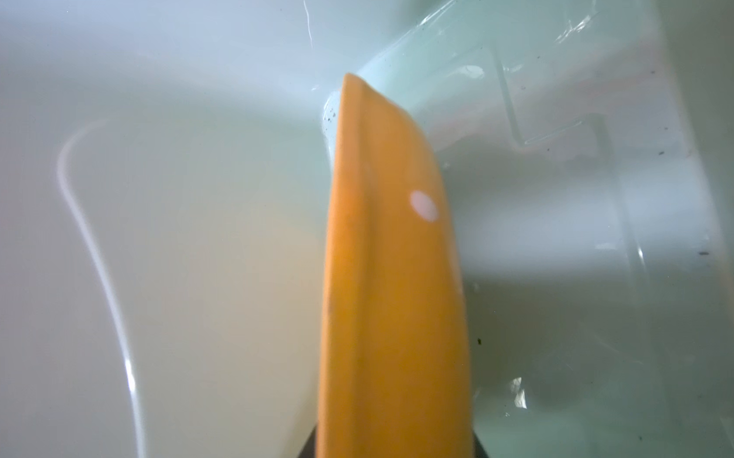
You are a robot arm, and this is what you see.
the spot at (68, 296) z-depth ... 126 mm
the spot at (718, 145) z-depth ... 92 mm
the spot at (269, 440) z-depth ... 154 mm
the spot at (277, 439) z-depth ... 156 mm
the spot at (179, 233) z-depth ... 154 mm
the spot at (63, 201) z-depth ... 132 mm
